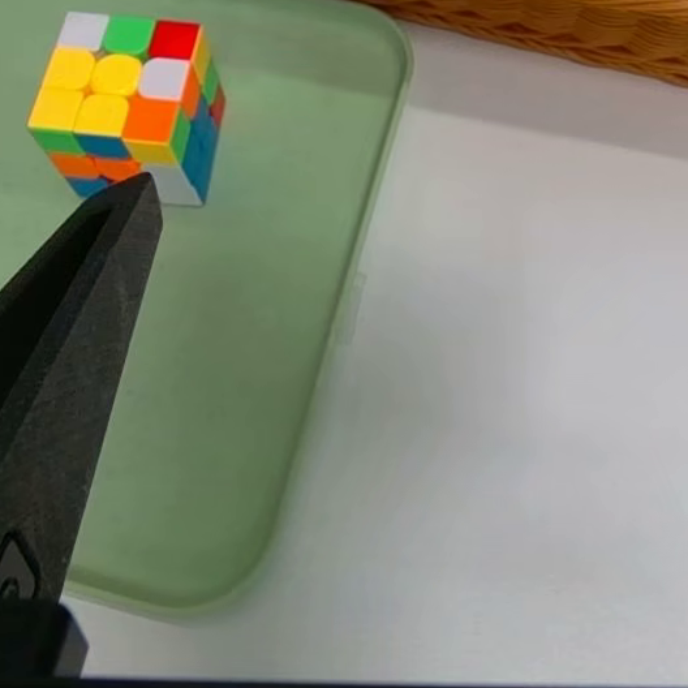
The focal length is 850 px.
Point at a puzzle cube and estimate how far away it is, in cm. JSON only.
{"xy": [129, 104], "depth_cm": 31.8}
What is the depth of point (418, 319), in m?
0.344
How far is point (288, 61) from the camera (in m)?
0.395
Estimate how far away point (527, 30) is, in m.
0.386
